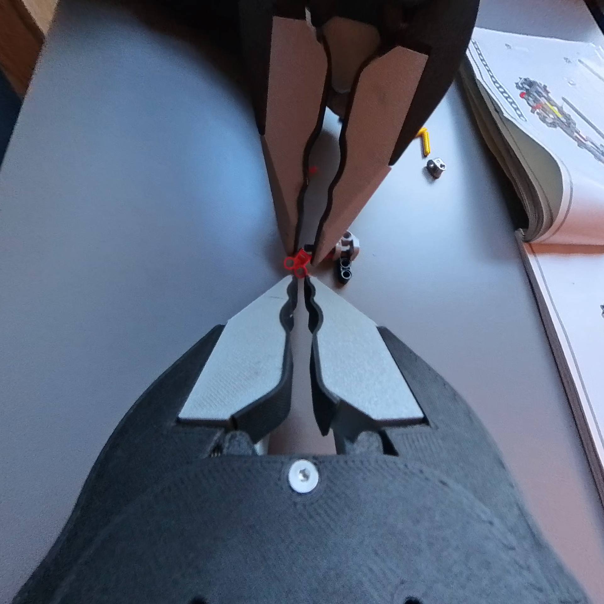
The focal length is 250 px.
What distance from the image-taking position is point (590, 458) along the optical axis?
0.16m

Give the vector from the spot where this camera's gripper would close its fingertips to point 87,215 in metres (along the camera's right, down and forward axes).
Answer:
(-0.137, -0.042, 0.010)

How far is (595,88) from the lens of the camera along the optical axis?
0.870 ft

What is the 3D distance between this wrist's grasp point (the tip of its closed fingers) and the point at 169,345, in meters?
0.09

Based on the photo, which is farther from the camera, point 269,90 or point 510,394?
point 510,394

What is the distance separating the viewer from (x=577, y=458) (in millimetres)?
157

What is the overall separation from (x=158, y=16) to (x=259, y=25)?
21.2cm

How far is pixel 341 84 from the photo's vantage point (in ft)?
0.45

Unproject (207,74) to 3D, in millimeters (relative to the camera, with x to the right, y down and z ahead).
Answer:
(-78, -190, 211)

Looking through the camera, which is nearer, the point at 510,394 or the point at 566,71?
the point at 510,394

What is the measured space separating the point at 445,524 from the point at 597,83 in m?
0.46

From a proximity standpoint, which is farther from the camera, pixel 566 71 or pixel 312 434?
pixel 566 71

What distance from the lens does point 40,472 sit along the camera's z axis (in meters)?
0.12

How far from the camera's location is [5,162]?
16.5 centimetres

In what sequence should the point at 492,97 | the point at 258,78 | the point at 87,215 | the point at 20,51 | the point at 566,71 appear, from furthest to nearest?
the point at 20,51 → the point at 566,71 → the point at 492,97 → the point at 87,215 → the point at 258,78

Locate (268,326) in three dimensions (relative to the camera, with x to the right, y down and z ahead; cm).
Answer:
(-1.3, 0.9, 9.5)

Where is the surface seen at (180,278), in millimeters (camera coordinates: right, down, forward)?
(-76, -15, 159)

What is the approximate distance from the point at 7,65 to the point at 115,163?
906mm

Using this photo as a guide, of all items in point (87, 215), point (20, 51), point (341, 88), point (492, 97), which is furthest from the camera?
point (20, 51)

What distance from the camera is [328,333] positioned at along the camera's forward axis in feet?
0.30

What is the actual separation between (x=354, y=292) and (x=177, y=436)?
0.13 meters

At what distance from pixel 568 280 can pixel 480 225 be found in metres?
0.07

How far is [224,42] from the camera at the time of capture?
0.734ft

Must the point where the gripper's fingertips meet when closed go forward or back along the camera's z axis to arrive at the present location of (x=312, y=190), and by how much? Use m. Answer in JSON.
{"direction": "forward", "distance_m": 0.038}

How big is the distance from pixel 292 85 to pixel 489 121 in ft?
0.70

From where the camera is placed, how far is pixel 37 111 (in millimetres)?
179

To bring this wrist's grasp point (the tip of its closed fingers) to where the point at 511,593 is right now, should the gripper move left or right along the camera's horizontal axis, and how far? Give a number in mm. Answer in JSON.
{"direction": "right", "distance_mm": 31}
